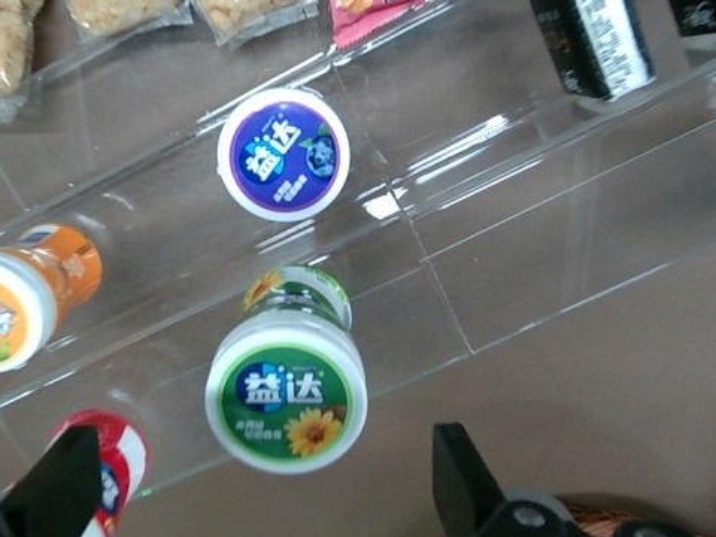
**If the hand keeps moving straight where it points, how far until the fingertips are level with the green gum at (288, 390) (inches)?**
1.4 inches

